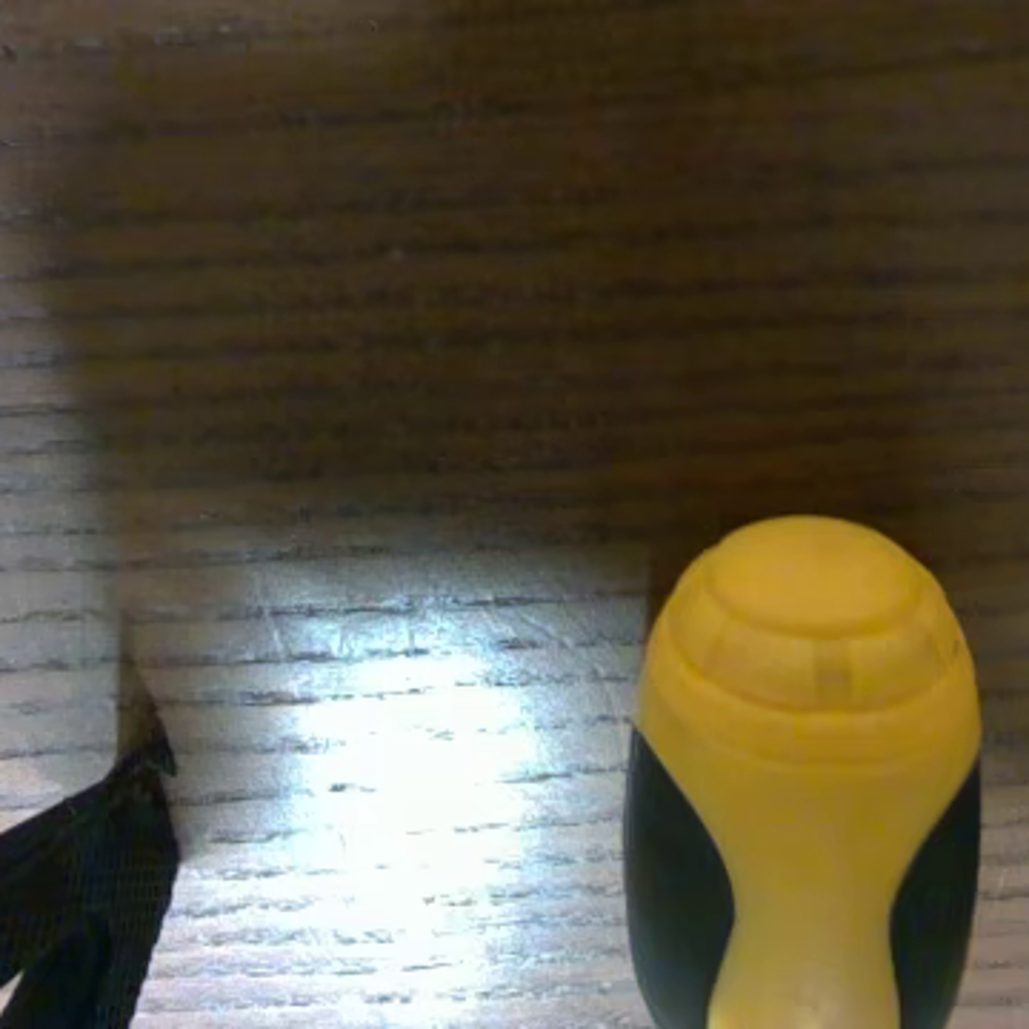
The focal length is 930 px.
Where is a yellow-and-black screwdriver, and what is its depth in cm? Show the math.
Pixel: (804, 741)
Opposite edges: (630, 773), (976, 773)
Size in pixels = 976 − 630 = 346 px
Physical size ≈ 2.5 cm
Depth = focal length × physical size ÷ size in pixels = 930 × 2.5 ÷ 346 = 6.7 cm
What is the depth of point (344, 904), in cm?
10.2
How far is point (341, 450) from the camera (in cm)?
8.2
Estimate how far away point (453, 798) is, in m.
0.097
